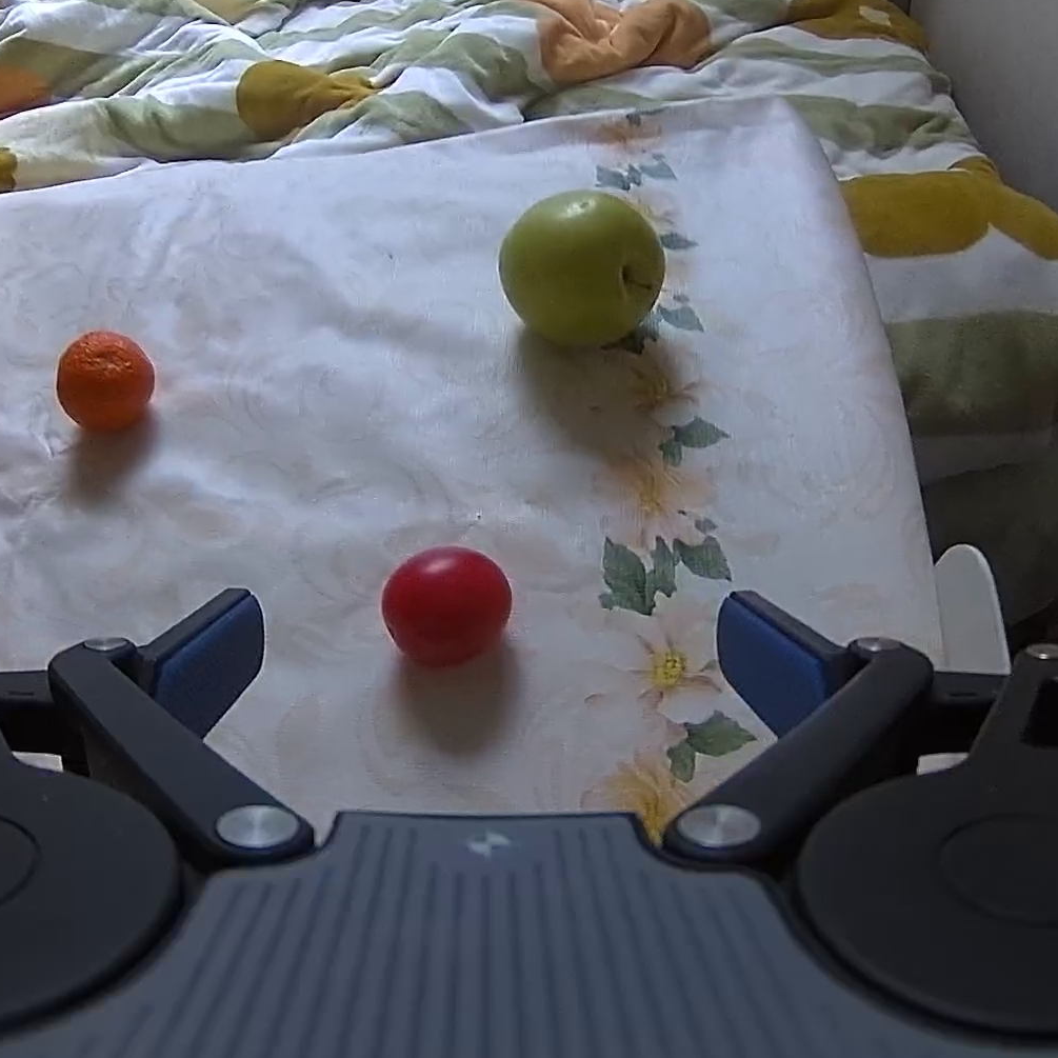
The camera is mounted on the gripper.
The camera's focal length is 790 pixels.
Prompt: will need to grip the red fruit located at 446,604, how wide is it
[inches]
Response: Somewhere near 1.3in.

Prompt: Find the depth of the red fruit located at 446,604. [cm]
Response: The depth is 18.8cm.

